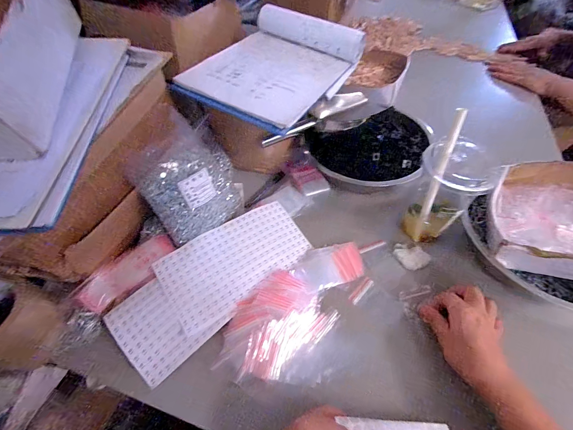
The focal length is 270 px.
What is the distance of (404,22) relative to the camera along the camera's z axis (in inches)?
36.57

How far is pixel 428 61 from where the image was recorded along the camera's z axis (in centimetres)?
82.5

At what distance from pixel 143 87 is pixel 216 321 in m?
0.348

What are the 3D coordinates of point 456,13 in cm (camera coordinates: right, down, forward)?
(60.2, -71.5, 97.5)

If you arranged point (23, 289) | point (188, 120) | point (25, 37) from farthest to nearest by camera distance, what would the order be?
point (188, 120) → point (23, 289) → point (25, 37)

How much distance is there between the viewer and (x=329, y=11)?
2.368 ft

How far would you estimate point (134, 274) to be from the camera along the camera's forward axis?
1.337 feet

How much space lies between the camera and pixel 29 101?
29.3 cm

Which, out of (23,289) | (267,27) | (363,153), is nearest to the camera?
(23,289)

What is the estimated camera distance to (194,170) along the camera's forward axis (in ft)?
1.261

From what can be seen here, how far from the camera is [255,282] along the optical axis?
406 mm

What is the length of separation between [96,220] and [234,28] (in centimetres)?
50.4

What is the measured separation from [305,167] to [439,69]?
1.980 feet

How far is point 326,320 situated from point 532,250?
27.9cm

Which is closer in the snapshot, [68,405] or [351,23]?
[68,405]

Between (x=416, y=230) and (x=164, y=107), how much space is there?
44.6 centimetres

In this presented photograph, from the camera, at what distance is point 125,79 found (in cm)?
37.9

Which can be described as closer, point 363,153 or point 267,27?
point 363,153

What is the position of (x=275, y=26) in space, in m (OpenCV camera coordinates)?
(-0.023, -0.380, 0.554)

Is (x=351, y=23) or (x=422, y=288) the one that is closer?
(x=422, y=288)

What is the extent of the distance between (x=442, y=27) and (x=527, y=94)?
0.425 meters

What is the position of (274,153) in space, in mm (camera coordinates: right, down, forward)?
(-25, -123, 548)

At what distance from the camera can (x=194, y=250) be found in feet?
1.374
